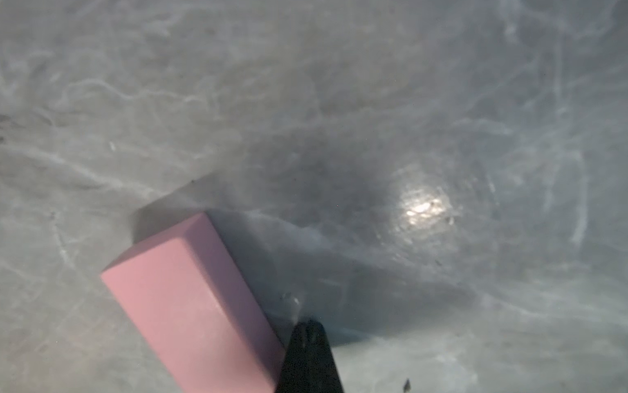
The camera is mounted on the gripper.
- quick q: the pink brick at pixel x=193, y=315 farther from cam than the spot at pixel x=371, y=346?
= no
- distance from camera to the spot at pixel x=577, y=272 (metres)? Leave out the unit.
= 0.088
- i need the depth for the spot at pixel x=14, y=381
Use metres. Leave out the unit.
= 0.114
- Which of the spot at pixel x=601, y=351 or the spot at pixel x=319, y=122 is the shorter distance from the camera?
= spot at pixel x=319, y=122
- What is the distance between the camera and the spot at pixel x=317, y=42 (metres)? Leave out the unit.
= 0.070
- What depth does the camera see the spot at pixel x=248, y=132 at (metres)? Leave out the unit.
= 0.078
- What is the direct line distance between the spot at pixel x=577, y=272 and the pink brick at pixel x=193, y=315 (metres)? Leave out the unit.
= 0.116
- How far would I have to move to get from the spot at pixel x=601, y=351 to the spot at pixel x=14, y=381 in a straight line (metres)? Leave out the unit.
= 0.220
